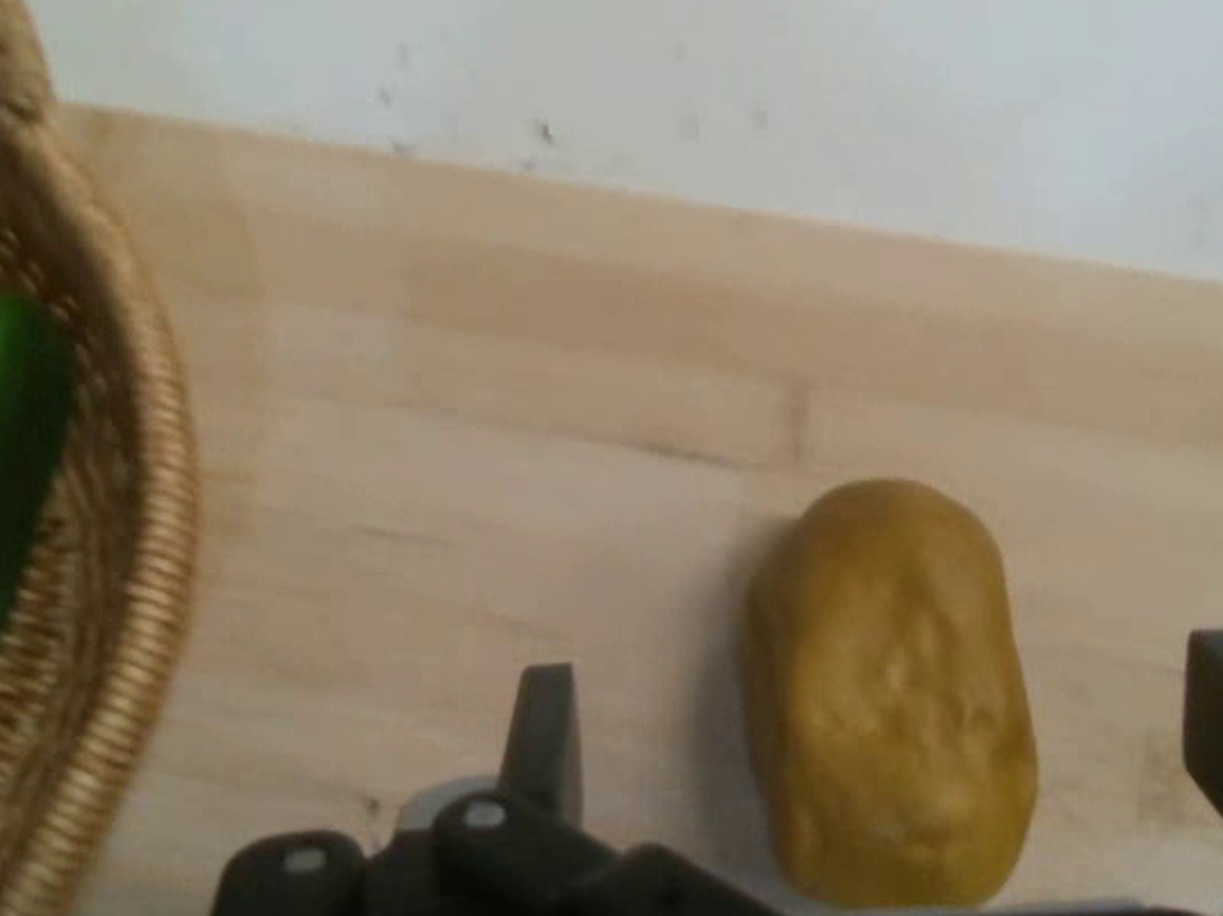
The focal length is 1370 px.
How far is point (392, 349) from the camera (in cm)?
34.9
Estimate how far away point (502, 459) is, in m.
0.341
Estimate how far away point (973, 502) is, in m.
0.342
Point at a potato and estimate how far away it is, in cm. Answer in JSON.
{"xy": [891, 689], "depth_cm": 27.5}
